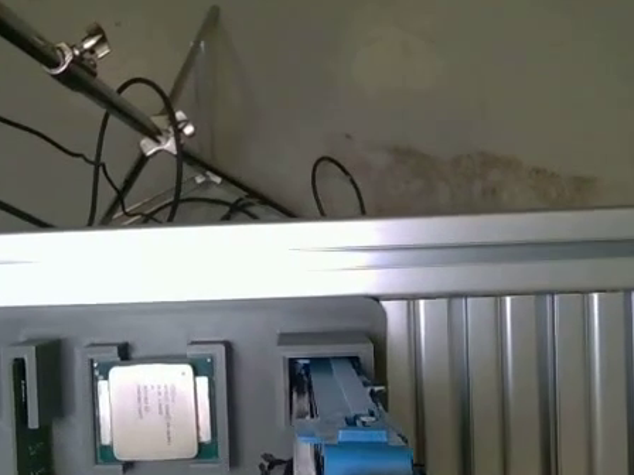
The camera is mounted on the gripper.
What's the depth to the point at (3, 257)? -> About 10.1 inches.
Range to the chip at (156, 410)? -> About 9.2 inches.
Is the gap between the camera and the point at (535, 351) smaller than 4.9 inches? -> No.
